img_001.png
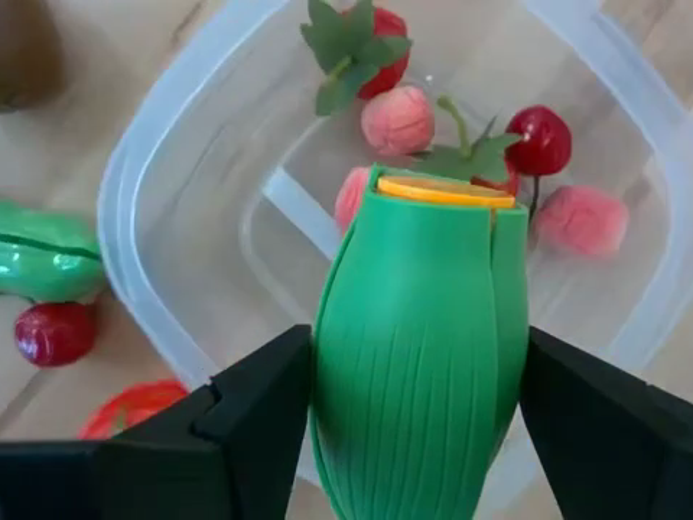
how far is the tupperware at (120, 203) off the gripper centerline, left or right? 83 mm to the left
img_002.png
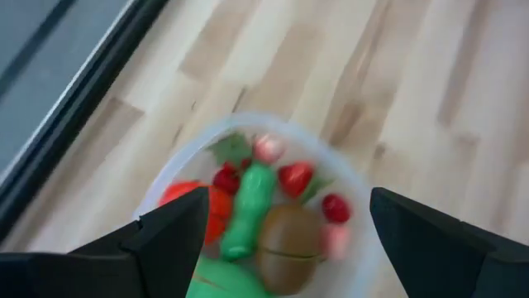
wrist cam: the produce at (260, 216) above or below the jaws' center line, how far 63 mm down
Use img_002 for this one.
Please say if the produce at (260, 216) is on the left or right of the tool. left
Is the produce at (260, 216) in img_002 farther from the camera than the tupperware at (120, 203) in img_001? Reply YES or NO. YES
